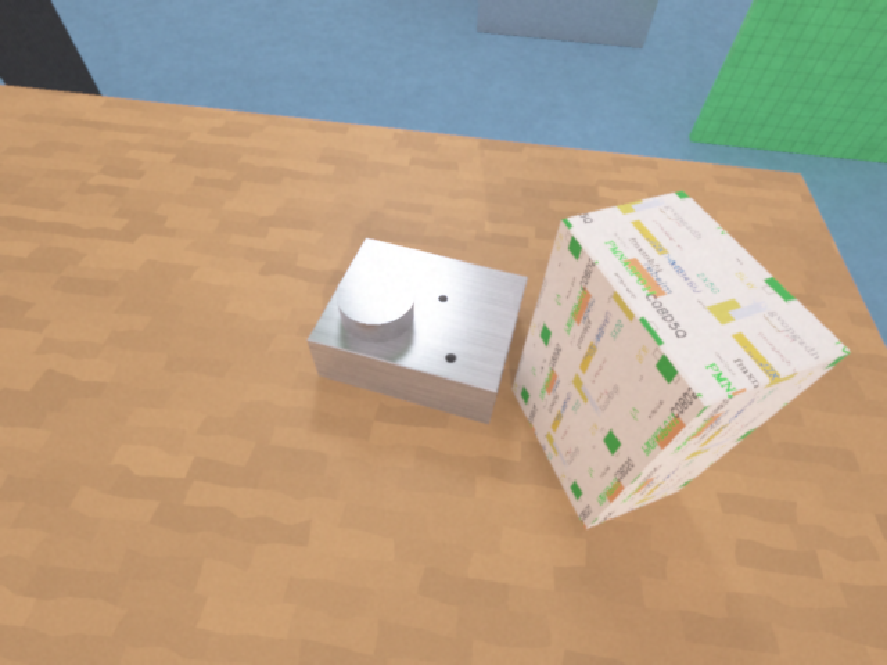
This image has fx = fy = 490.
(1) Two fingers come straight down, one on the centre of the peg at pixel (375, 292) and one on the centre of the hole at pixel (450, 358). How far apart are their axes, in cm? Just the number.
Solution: 4.6
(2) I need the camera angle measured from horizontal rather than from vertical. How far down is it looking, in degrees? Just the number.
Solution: 53
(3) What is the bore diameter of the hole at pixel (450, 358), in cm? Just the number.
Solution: 0.6
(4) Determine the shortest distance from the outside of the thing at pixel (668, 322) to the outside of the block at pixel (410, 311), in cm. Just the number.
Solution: 0.7
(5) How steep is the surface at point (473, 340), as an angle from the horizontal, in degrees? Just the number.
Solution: 0
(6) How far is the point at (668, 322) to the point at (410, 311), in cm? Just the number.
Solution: 12.4
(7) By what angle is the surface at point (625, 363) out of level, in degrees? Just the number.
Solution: 90
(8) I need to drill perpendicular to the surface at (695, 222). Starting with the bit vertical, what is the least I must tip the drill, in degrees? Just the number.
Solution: 0
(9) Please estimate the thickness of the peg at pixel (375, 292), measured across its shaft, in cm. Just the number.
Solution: 3.8
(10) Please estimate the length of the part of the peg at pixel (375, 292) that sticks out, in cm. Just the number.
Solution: 1.5
